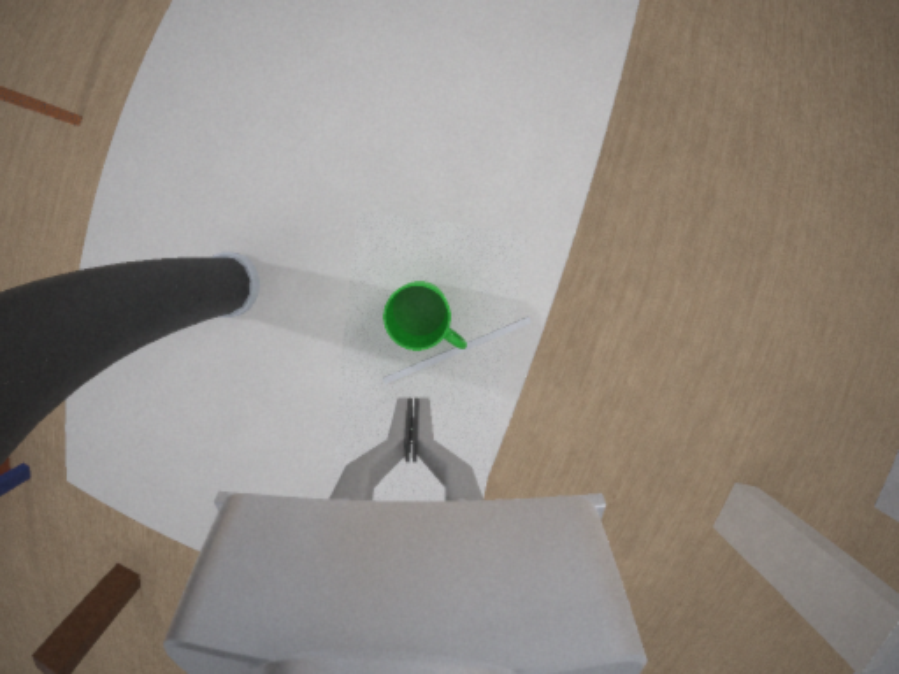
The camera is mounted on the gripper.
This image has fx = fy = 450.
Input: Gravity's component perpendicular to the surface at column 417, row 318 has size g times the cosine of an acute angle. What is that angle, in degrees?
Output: 0
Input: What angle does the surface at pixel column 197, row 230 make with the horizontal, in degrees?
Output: 0
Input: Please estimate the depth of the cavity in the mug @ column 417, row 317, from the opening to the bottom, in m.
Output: 0.09
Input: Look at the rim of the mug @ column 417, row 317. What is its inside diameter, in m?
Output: 0.07
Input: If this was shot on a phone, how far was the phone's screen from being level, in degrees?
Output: 9
